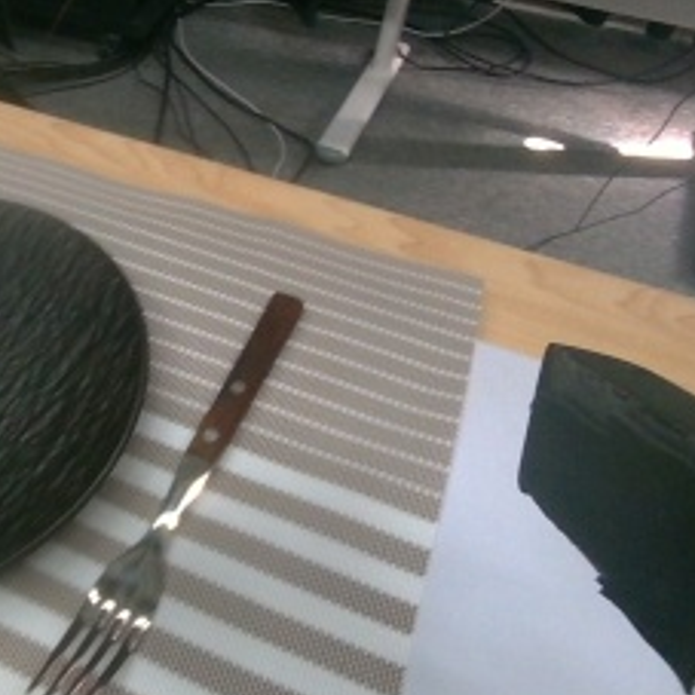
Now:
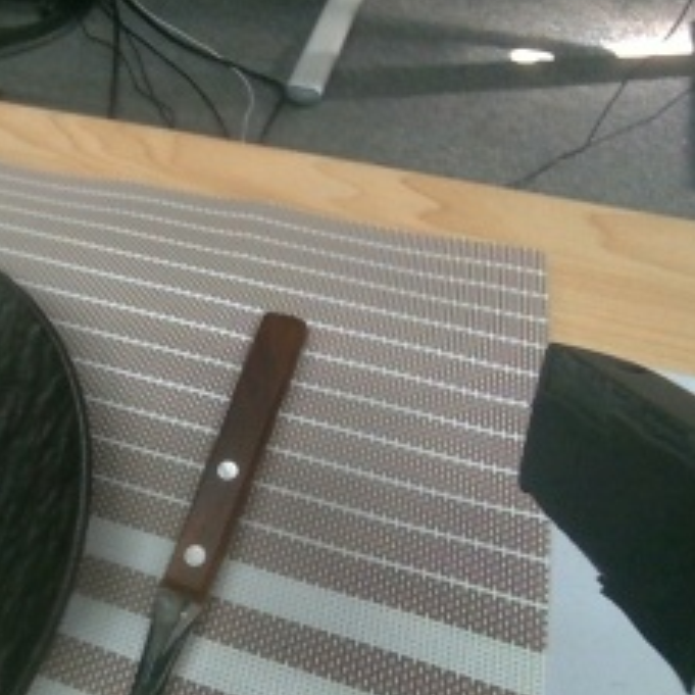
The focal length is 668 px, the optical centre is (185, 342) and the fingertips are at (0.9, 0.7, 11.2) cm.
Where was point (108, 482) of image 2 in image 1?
[154, 389]
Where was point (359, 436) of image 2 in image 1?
[332, 382]
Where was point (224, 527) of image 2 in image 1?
[231, 424]
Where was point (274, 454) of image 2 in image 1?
[269, 386]
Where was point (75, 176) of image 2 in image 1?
[141, 187]
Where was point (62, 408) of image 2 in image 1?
[131, 331]
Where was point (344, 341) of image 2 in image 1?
[328, 320]
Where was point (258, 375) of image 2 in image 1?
[266, 331]
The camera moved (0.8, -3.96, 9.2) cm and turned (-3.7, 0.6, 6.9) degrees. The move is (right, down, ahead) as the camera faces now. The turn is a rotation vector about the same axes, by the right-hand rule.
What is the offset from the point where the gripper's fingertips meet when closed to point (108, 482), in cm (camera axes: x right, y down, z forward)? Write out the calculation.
Match in image 1: (154, 389)
Lens distortion: small
Corrected for the turn = (154, 389) rotated by (3.7, -0.6, -6.9) degrees = (150, 350)
Shift in y = 350 - 482 = -132 px
Pixels from centre = 350 - 342 = 8 px
Depth = (focal length · move down - pixels from centre · move ahead) / shift = (668 · (-3.96) - 8 · 9.2) / (-132) = (-2645.28 - 73.6) / (-132) = -2718.88 / (-132) = 20.6 cm
Right of the camera = (x - centre x) · depth / focal length = (108 - 185) · 20.6 / 668 = -2.4 cm
Down from the camera = (y - centre y) · depth / focal length = (482 - 342) · 20.6 / 668 = 4.3 cm
Offset = (right, down, depth) - fingertips = (-2.4, 4.3, 20.6) - (0.9, 0.7, 11.2) = (-3.3, 3.6, 9.4) cm
Would the fingertips close on that exact spot? no
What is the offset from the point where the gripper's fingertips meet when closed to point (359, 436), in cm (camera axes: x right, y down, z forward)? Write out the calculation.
Match in image 1: (332, 382)
Lens distortion: small
Corrected for the turn = (332, 382) rotated by (3.7, -0.6, -6.9) degrees = (326, 321)
Shift in y = 321 - 436 = -115 px
Pixels from centre = 321 - 342 = -21 px
Depth = (focal length · move down - pixels from centre · move ahead) / shift = (668 · (-3.96) - (-21) · 9.2) / (-115) = (-2645.28 - (-193.2)) / (-115) = -2452.08 / (-115) = 21.3 cm
Right of the camera = (x - centre x) · depth / focal length = (359 - 185) · 21.3 / 668 = 5.5 cm
Down from the camera = (y - centre y) · depth / focal length = (436 - 342) · 21.3 / 668 = 3.0 cm
Offset = (right, down, depth) - fingertips = (5.5, 3.0, 21.3) - (0.9, 0.7, 11.2) = (4.6, 2.3, 10.1) cm
Would the fingertips close on that exact spot? no
